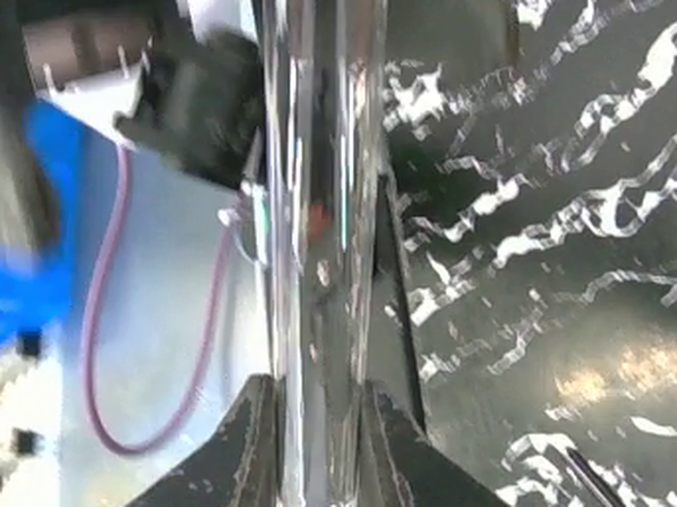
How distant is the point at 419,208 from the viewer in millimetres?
479

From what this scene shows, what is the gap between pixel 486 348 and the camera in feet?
1.364

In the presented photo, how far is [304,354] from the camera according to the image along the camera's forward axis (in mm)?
115

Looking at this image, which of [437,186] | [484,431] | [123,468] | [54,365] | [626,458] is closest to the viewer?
[626,458]

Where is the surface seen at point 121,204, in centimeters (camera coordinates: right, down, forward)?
(-21.8, -4.9, 77.6)

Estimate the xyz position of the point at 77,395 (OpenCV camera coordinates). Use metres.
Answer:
(-0.257, 0.140, 0.752)

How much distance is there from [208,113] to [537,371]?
227mm

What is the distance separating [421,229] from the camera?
473mm

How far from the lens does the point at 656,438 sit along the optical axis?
337 millimetres

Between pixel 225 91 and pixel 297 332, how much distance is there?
344 millimetres

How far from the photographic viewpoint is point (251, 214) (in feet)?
1.978

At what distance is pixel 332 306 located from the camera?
0.111 meters

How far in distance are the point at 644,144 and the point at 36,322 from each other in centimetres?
66.8

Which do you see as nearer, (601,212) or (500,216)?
(601,212)

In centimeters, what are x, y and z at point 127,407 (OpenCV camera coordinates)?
(-18.7, 13.6, 67.5)

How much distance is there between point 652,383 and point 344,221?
0.287m

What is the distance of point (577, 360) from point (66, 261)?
23.91 inches

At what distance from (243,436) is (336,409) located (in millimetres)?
20

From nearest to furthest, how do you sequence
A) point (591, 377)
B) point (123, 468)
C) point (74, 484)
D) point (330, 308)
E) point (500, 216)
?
point (330, 308) → point (591, 377) → point (500, 216) → point (123, 468) → point (74, 484)

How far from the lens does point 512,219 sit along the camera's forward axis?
0.424m

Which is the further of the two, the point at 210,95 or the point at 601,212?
the point at 210,95

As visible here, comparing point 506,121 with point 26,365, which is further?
point 26,365

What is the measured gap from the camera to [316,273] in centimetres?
10.7
